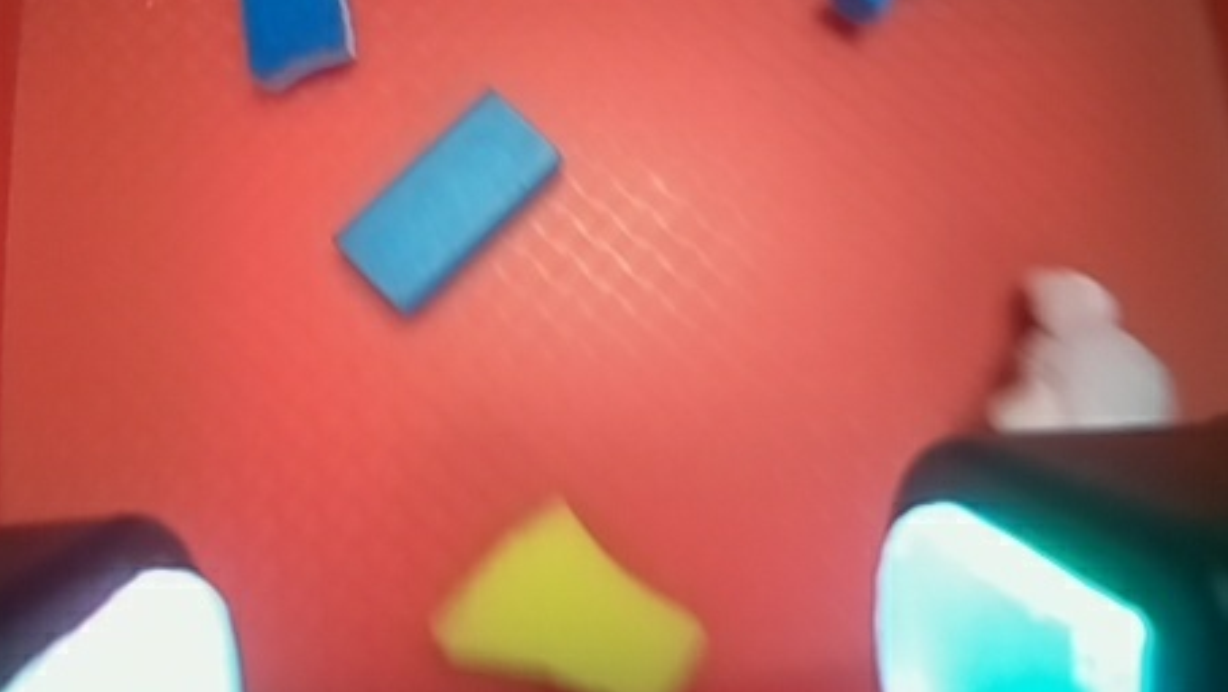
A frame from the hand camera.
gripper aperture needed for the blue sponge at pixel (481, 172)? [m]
0.029 meters
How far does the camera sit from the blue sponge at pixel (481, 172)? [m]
0.248 meters
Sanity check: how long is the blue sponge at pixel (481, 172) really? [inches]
2.4 inches
